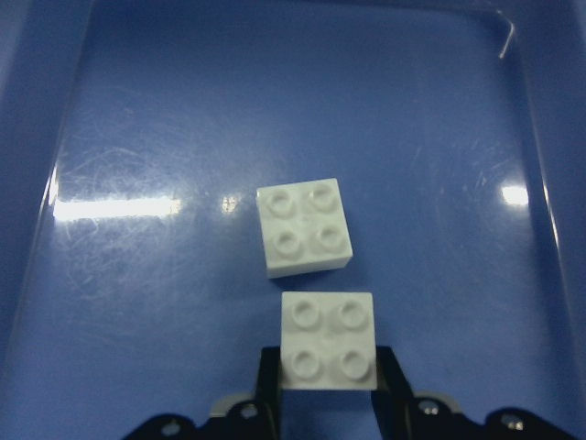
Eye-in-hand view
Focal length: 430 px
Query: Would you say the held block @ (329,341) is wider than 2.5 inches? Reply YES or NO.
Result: NO.
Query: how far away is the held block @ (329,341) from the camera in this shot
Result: About 14.3 centimetres.
